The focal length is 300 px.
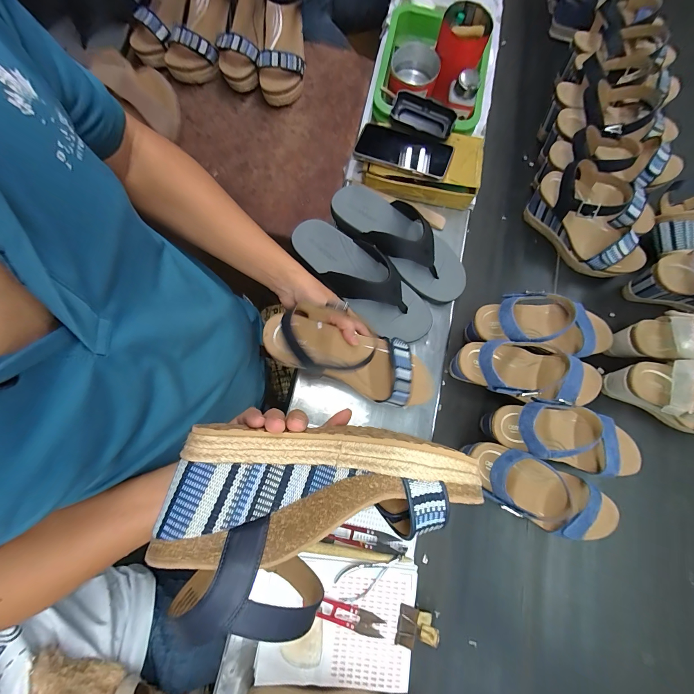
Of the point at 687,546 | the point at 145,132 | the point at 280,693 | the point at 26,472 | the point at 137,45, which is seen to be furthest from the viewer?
the point at 137,45

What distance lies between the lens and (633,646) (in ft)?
1.484

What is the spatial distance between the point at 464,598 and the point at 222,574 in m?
0.460

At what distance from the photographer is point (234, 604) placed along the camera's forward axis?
18.5 centimetres

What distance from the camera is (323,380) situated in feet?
1.634

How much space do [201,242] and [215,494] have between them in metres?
0.285

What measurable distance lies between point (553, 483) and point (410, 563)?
0.816 feet

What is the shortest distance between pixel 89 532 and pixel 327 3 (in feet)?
4.259

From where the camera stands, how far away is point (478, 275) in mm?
609

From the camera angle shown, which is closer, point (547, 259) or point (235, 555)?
point (235, 555)

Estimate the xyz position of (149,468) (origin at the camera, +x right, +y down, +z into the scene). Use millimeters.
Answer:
(-190, 116, 288)

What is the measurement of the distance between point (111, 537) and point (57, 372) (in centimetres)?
17.4

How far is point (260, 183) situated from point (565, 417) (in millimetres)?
711

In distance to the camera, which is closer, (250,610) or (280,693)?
(250,610)

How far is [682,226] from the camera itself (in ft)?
1.713

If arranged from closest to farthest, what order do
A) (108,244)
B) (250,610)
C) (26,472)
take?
(26,472)
(250,610)
(108,244)

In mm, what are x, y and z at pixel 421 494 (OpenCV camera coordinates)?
(52, 103, 210)

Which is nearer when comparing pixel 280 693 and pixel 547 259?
pixel 280 693

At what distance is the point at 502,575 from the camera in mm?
476

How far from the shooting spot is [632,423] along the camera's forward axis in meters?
0.524

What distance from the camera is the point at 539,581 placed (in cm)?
47.6

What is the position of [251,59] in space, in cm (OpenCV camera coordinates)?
(-20.0, -59.9, 62.5)

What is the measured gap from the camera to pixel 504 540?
18.86 inches
